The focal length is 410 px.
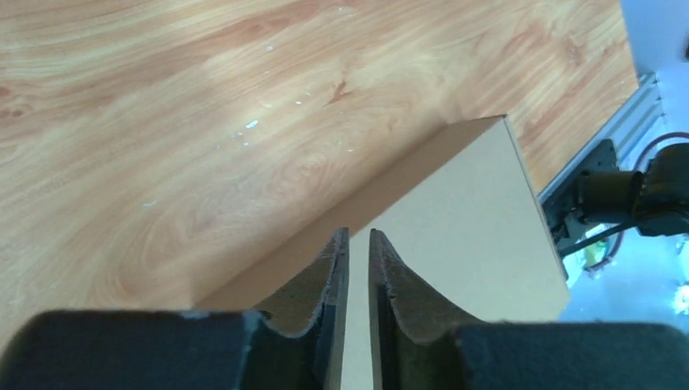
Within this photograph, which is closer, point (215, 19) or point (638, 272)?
point (215, 19)

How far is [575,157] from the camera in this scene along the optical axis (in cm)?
49.5

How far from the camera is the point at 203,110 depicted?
0.25 m

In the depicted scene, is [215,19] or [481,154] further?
[481,154]

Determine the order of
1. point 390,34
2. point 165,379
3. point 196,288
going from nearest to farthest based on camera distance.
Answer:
point 165,379
point 196,288
point 390,34

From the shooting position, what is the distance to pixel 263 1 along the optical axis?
27.2 centimetres

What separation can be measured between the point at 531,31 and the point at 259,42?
0.32 metres

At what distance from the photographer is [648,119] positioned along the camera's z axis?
2.024ft

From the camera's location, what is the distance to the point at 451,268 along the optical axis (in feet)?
0.93

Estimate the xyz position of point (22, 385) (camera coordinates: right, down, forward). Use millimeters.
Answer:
(-24, 14, 31)

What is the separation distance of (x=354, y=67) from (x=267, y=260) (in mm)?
159

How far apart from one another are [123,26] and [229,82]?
0.208ft

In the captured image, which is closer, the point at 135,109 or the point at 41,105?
the point at 41,105

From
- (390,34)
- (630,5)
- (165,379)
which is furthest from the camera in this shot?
(630,5)

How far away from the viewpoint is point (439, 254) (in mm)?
279

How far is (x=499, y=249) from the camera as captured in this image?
31.1 centimetres

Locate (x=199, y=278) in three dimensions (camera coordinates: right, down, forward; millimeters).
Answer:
(-89, 51, 253)

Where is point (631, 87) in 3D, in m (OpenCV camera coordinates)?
(0.428, -0.161, 0.583)

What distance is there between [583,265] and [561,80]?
232 mm

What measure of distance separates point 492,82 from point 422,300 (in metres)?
0.37

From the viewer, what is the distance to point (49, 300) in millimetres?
213

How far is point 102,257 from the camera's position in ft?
0.74

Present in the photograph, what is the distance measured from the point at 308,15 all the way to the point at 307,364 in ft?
0.90
